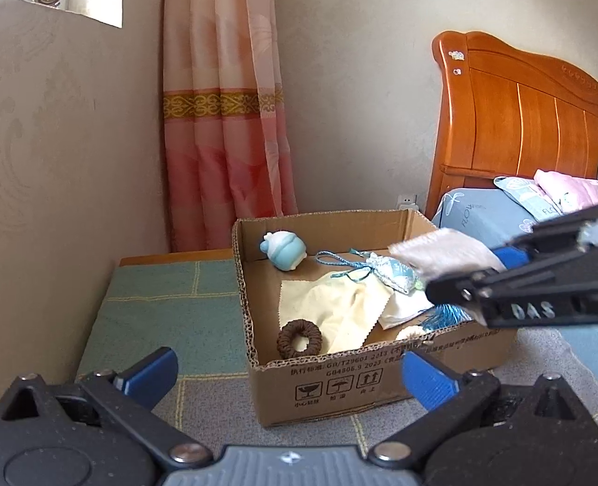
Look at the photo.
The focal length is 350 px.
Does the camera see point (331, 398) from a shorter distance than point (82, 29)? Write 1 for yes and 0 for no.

1

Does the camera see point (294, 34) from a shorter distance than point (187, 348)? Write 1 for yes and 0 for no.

0

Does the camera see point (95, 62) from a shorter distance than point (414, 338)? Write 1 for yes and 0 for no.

0

